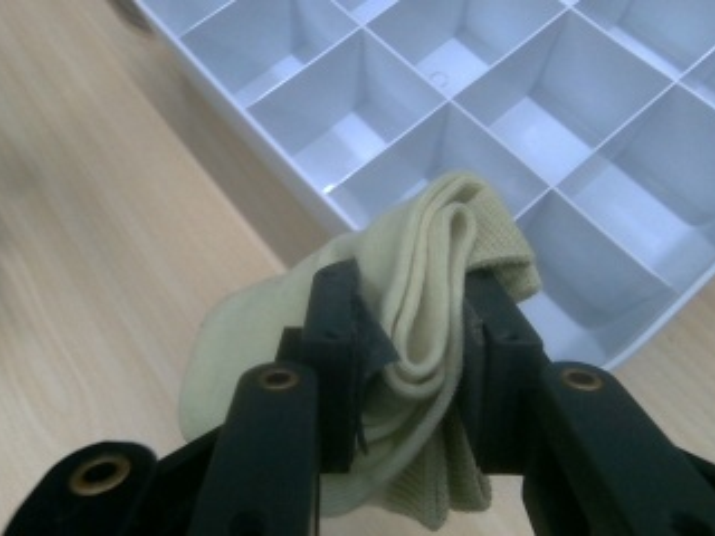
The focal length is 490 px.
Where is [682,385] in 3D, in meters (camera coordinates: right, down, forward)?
(0.152, 0.055, 0.226)

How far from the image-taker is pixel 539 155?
0.873ft

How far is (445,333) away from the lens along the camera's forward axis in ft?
0.270

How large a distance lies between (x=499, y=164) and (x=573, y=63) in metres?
0.080

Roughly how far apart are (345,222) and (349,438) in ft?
0.380

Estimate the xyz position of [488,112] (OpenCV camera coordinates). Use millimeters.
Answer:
(70, -83, 259)

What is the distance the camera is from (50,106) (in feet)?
1.023

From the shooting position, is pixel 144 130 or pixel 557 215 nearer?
pixel 557 215

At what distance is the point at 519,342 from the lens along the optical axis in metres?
0.072

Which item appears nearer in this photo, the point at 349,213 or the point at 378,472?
the point at 378,472

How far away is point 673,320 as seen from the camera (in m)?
0.236

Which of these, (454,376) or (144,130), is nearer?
(454,376)

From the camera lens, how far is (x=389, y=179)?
0.241 metres

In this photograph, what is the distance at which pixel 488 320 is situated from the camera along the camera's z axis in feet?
0.258

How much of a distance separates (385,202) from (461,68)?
10.3 centimetres

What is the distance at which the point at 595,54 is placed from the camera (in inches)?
9.24

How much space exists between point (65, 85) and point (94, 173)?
0.243ft
